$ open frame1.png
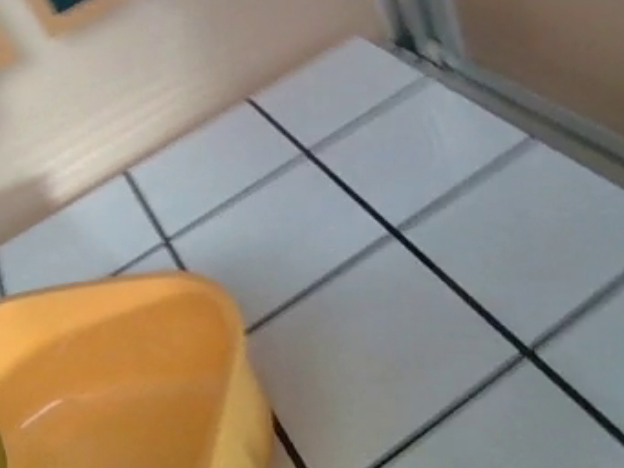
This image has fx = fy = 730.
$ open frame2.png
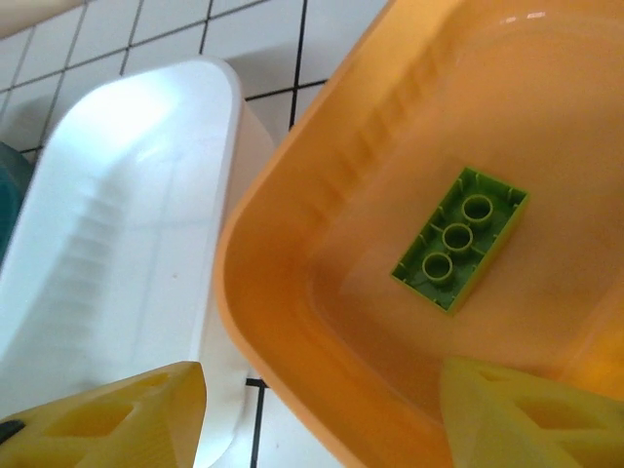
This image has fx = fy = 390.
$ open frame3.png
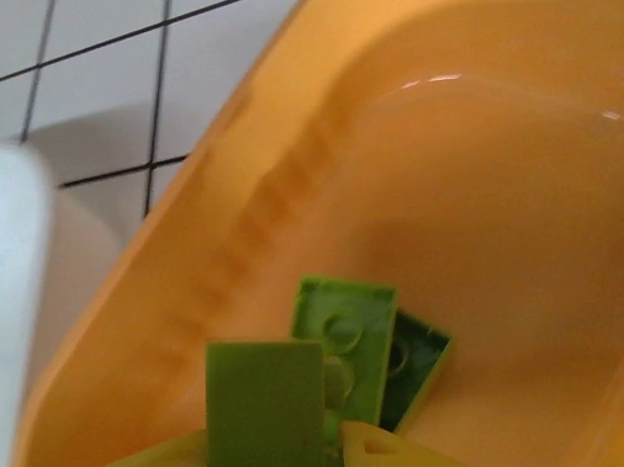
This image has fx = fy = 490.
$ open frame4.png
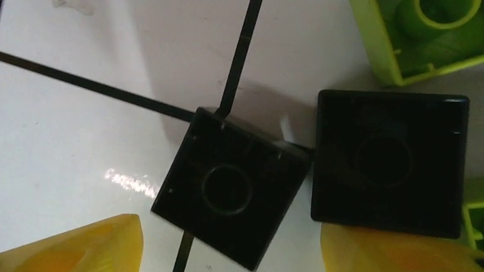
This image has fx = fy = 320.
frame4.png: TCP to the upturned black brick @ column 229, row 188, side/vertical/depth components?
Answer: 0 millimetres left, 17 millimetres up and 2 millimetres back.
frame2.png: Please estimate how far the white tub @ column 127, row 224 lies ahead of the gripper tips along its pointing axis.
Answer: 202 millimetres from the fingertips.
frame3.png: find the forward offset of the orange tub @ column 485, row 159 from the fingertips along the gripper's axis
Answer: Close to 122 millimetres.
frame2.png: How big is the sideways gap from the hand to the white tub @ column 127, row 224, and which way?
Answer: Best guess: 146 millimetres left.
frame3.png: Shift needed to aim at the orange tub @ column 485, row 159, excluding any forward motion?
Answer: Jog 85 millimetres right and 28 millimetres up.
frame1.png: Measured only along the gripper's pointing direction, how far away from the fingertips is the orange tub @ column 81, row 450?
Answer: 164 millimetres along the approach axis.
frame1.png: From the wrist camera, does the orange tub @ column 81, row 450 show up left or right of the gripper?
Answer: Left for the orange tub @ column 81, row 450.
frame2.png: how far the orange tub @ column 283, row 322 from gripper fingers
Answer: Something like 98 millimetres.
